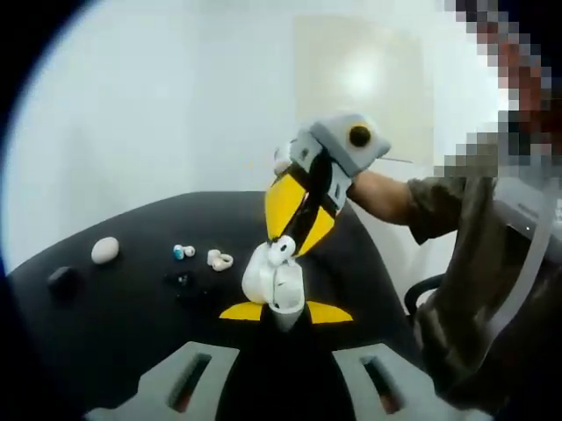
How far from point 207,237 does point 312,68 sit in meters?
0.70

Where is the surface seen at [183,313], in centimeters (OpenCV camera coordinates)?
(-8.2, 7.6, 11.4)

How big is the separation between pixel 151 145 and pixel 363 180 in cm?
69.8

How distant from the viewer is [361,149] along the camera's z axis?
178 millimetres

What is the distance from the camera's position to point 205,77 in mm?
604

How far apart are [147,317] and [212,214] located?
307mm

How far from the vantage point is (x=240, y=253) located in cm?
21.6

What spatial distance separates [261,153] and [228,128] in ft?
0.59

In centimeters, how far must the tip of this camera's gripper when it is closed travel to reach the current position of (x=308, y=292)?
3.6

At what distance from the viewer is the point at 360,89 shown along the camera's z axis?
54.2cm

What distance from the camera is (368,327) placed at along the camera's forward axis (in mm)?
105

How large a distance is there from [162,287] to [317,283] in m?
0.15

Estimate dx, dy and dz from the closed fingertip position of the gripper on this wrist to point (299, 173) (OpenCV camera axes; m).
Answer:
(0.012, -0.086, 0.026)

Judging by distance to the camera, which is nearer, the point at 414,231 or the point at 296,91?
the point at 414,231

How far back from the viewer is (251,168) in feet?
2.34

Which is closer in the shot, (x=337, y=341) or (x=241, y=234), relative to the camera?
(x=337, y=341)

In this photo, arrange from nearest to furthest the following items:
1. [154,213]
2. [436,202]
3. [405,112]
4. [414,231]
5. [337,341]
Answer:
[337,341]
[436,202]
[414,231]
[154,213]
[405,112]

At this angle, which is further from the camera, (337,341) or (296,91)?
(296,91)

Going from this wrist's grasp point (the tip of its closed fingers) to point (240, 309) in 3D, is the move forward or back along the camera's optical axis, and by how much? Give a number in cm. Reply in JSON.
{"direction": "back", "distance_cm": 2.9}

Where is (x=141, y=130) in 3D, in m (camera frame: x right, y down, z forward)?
(-0.511, -0.304, 0.449)

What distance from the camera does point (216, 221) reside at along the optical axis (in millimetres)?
342

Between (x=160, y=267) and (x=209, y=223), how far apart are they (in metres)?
0.16

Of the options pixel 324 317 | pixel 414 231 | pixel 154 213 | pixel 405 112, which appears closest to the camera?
pixel 324 317

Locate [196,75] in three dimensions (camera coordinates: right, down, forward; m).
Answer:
(-0.426, -0.661, 0.604)

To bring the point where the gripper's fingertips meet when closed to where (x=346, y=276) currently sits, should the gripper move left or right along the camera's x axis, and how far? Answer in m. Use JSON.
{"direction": "right", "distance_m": 0.061}

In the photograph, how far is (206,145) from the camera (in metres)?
0.71

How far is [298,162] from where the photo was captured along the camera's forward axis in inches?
6.11
